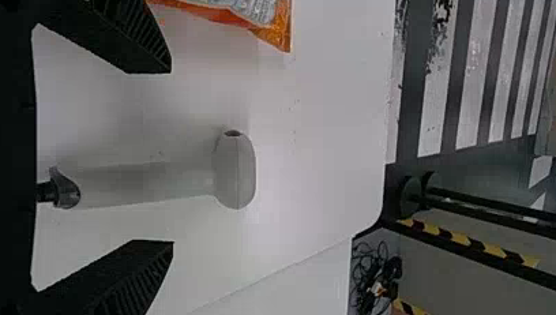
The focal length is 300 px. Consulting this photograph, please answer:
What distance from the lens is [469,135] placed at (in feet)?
9.33

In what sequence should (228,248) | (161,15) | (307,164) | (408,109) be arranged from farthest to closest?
(408,109) → (307,164) → (228,248) → (161,15)

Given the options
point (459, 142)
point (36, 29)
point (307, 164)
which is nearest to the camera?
point (36, 29)

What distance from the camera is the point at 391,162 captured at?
198.9 centimetres

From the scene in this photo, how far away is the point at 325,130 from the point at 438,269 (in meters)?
2.10

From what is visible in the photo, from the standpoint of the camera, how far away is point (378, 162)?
1.640 ft

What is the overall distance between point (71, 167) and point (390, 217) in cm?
214.7

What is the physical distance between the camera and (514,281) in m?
1.70

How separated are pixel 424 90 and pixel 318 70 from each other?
2061mm

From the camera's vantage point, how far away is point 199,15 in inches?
9.88

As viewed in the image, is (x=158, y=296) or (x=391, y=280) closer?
(x=158, y=296)

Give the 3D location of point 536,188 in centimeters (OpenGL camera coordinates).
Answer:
(496.4, -60.3, -554.2)

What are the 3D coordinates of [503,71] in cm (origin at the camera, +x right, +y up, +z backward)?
(251.3, 95.9, -321.1)

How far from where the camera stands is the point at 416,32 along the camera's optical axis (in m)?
1.93

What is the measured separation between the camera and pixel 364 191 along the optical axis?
0.49 m

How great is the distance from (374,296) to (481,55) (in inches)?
94.86

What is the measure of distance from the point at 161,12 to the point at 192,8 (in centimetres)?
3.4

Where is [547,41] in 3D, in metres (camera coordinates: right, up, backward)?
(3.976, 1.714, -4.252)

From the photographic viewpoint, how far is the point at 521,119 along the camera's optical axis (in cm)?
402.6

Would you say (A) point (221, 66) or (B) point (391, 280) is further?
(B) point (391, 280)

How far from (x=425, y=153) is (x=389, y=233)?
2.332 ft

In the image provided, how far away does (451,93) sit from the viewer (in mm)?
2432
